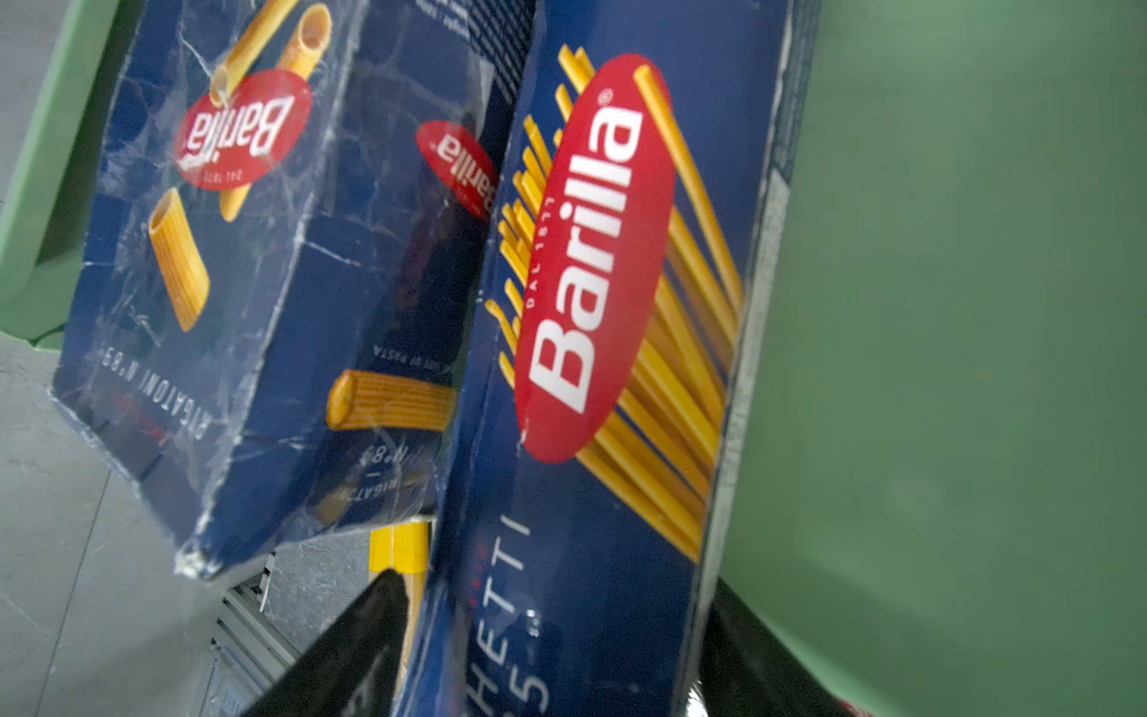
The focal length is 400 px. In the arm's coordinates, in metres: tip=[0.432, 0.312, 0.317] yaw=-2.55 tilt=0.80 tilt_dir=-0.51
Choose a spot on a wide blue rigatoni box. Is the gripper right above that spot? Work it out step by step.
Wide blue rigatoni box: pixel (308, 128)
Going straight down, the gripper lands at: (544, 587)
Offset right in the picture: about -0.044 m
Offset up in the picture: about 0.103 m
Picture right, in the arm's axes = (cos(yaw), sin(yaw)) = (cos(-2.55), sin(-2.55)) = (-0.830, -0.558)
Picture up, in the arm's axes = (-sin(yaw), cos(yaw)) = (0.558, -0.830)
Move = offset right * picture right + offset up * picture up = -0.044 * (-0.830, -0.558) + 0.103 * (0.558, -0.830) = (0.094, -0.061) m
Goal = tip + move = (0.432, 0.312) + (0.094, -0.061) = (0.526, 0.251) m
Distance to move = sqrt(0.094^2 + (-0.061)^2) = 0.112 m
Lined up (within 0.02 m)? 0.112 >= 0.02, so no
